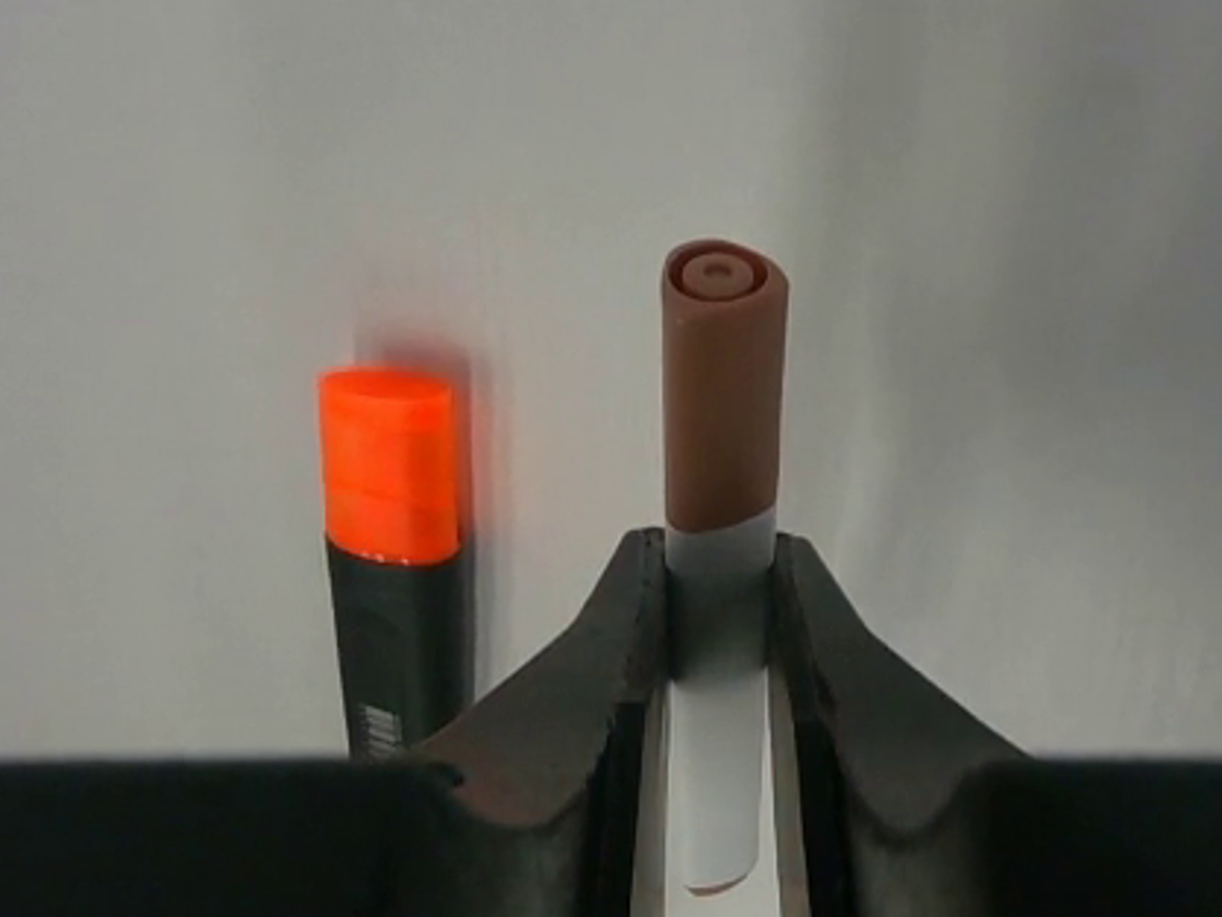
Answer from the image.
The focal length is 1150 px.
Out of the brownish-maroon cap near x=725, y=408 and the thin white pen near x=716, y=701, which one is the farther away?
Farther: the thin white pen

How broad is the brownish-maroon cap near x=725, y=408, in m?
About 0.012 m, judging by the image.

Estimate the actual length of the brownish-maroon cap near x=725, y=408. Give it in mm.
Looks like 32 mm.

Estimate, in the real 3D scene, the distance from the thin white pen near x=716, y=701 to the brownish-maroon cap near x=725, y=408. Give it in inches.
Roughly 1.7 in in a straight line.

